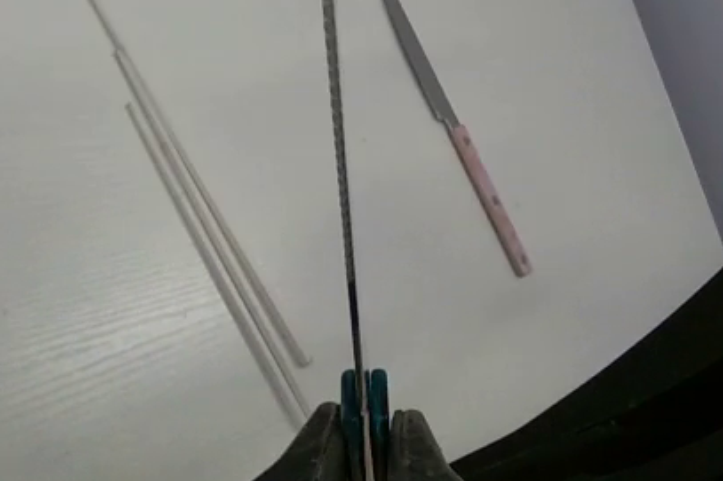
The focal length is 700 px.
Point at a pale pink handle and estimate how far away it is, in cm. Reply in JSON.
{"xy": [487, 192], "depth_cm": 48.6}
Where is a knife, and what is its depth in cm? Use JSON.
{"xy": [413, 48], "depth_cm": 47.1}
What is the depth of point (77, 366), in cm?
29.8
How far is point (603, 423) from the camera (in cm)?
15.8
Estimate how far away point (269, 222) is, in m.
0.373
